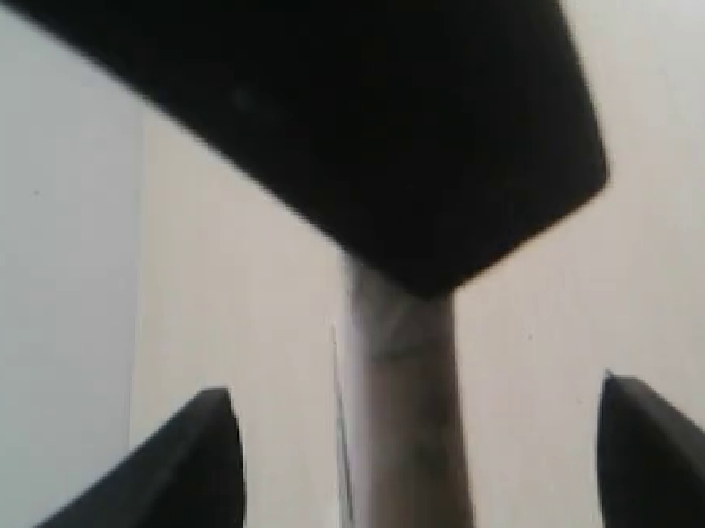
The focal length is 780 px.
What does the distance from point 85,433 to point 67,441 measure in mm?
14

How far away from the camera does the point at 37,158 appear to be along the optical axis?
23.84 inches

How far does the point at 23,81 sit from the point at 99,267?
0.514ft

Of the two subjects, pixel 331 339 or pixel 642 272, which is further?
pixel 331 339

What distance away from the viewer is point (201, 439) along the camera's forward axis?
0.332 feet

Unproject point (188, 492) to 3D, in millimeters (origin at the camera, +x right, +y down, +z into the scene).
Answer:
(-19, 27, 97)

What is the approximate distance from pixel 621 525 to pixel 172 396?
1.514 feet

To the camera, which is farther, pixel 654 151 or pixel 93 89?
pixel 93 89

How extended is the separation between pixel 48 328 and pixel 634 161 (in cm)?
42.7

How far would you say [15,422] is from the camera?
51.9 cm

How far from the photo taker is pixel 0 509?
1.614 ft

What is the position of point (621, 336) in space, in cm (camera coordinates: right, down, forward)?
(9.4, 2.5, 27.1)

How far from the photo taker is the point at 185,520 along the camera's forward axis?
9.6 centimetres

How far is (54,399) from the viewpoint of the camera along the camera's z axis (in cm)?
54.3

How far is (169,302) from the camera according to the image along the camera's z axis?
1.871 ft

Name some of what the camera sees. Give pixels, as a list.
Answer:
- paint brush (405, 489)

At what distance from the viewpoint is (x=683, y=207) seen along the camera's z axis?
10.30 inches

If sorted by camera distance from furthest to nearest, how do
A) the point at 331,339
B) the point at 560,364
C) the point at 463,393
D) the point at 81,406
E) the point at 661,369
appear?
the point at 81,406
the point at 331,339
the point at 463,393
the point at 560,364
the point at 661,369
